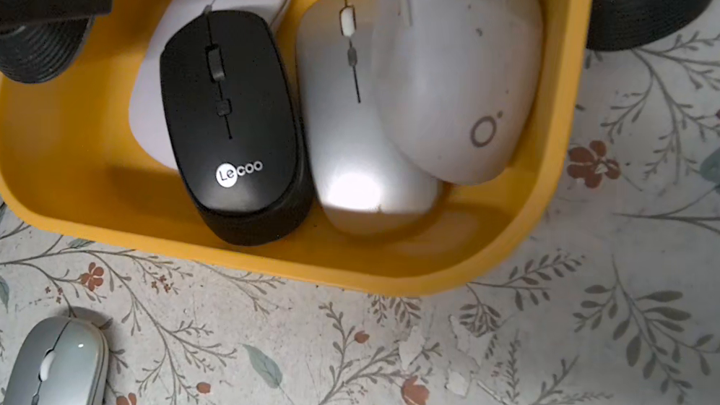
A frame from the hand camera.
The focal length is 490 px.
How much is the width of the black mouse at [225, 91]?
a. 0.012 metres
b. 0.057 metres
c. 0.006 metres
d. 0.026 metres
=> b
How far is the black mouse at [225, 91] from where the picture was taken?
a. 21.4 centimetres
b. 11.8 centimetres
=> a
